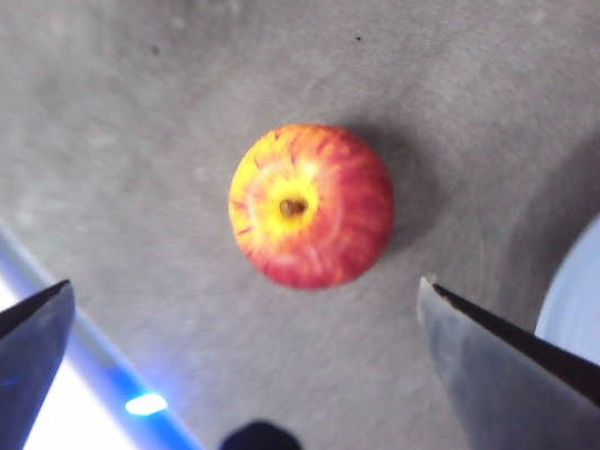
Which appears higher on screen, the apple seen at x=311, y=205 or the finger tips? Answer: the apple seen at x=311, y=205
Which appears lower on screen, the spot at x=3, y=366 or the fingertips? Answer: the spot at x=3, y=366
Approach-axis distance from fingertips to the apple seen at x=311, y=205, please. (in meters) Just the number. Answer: 0.070
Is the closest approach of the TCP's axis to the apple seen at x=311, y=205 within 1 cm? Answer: no
